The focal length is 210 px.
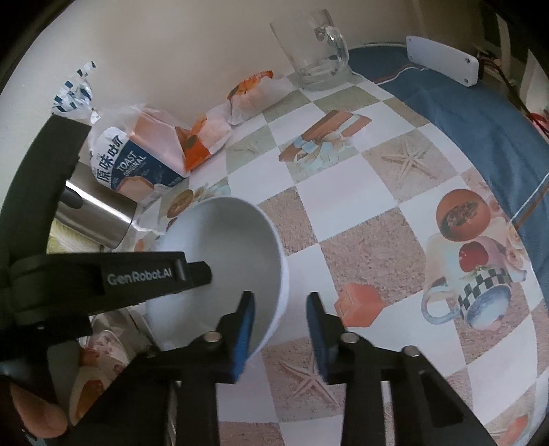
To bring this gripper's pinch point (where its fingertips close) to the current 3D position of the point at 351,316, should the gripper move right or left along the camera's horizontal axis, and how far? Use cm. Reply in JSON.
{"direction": "right", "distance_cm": 4.6}

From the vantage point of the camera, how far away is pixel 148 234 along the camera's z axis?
10.76 inches

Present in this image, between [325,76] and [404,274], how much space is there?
0.866 ft

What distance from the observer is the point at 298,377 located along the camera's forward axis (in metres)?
0.121

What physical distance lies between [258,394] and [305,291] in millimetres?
88

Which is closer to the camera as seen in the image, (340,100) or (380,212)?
(380,212)

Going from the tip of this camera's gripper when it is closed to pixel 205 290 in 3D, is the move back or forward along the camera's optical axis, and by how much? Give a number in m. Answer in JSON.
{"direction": "forward", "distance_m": 0.022}

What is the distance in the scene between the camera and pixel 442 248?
0.109m

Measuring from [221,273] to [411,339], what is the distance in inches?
5.36

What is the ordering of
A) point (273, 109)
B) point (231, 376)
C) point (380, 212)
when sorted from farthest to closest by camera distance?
point (273, 109), point (380, 212), point (231, 376)

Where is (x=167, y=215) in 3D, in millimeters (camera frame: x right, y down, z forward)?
(-154, -37, 264)

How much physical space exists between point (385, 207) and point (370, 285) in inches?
2.28

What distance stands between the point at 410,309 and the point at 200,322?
14.5 cm

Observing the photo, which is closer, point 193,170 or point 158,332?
point 158,332

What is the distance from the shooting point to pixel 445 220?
0.371 feet

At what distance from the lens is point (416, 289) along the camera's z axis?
110 millimetres

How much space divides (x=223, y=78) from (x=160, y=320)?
0.381m

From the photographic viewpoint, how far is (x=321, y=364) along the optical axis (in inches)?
2.85

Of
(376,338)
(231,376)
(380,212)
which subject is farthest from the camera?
(380,212)

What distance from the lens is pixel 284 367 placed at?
129 mm

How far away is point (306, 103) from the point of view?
0.229 metres

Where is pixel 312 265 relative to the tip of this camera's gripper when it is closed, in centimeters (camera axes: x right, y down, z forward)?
(2.3, -2.0, 2.0)

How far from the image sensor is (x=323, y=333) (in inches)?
3.16

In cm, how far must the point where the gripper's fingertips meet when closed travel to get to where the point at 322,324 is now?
4.7

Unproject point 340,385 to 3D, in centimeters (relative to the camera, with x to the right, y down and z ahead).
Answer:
(4.0, 9.2, 10.8)

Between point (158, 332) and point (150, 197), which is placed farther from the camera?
point (150, 197)

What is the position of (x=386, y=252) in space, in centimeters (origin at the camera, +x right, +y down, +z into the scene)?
(7.2, 0.7, 12.8)
